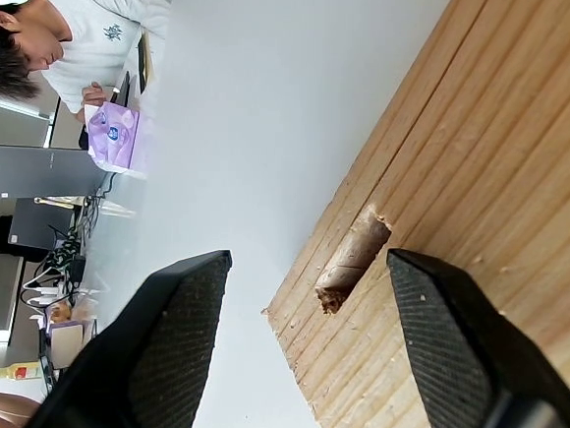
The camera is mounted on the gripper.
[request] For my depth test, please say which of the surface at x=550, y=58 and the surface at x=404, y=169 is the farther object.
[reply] the surface at x=404, y=169
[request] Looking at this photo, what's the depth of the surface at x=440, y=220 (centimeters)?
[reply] roughly 8.7 cm
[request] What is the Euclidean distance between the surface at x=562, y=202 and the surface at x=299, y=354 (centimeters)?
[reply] roughly 10.7 cm
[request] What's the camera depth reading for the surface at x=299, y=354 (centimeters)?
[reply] roughly 12.8 cm
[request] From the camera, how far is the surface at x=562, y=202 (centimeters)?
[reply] roughly 6.7 cm
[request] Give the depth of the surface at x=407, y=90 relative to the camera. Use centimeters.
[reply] roughly 10.2 cm
